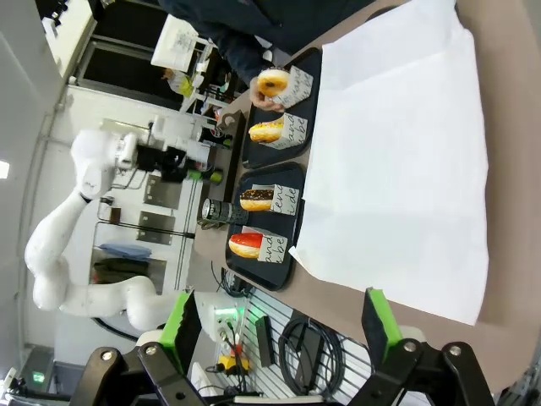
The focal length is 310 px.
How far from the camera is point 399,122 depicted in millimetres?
359

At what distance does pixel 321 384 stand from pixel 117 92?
4.42 m

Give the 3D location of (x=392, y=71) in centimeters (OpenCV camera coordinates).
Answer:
(17.3, -19.2, 36.7)

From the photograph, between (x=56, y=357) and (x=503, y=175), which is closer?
(x=503, y=175)

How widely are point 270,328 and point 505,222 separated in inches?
27.44

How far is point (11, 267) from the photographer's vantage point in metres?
2.89

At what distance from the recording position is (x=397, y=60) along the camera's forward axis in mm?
359

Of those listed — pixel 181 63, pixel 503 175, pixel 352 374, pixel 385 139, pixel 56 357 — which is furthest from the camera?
pixel 56 357

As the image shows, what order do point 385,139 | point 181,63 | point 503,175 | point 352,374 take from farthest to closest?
point 181,63, point 352,374, point 385,139, point 503,175

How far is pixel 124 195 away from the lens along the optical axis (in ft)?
12.94

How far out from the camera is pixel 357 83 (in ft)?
1.42

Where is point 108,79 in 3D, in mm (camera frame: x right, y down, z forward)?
(-2253, -1899, 3744)

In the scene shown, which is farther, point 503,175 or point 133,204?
point 133,204

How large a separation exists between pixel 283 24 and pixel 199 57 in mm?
2142

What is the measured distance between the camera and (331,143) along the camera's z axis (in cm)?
48.9

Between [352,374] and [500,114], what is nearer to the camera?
[500,114]

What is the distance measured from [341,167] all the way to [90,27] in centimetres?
473.2

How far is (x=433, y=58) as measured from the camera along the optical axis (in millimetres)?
304

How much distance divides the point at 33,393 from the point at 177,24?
269.3 centimetres

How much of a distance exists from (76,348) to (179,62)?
3.85 metres

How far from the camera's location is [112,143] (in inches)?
25.90

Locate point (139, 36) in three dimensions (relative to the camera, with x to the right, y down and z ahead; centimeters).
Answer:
(-187.6, -261.5, 381.0)

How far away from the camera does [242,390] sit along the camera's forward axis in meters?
0.85
